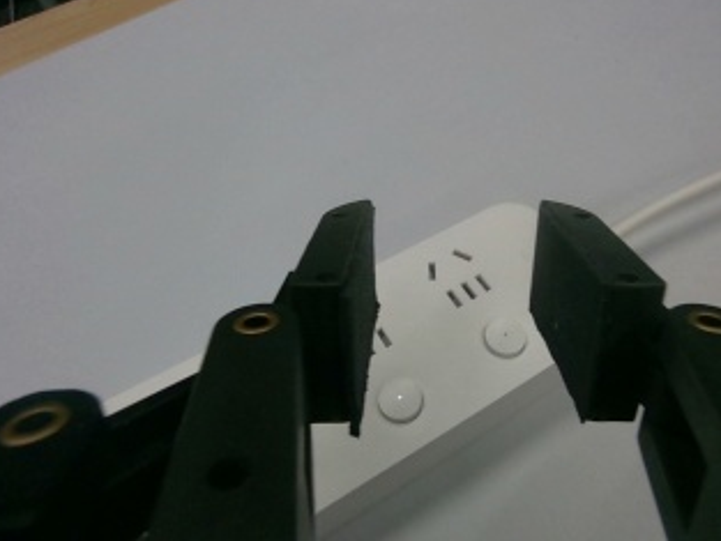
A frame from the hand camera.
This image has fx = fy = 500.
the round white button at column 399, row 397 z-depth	16.4 centimetres
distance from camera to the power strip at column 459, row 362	17.2 centimetres
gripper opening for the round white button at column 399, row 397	1.4 centimetres
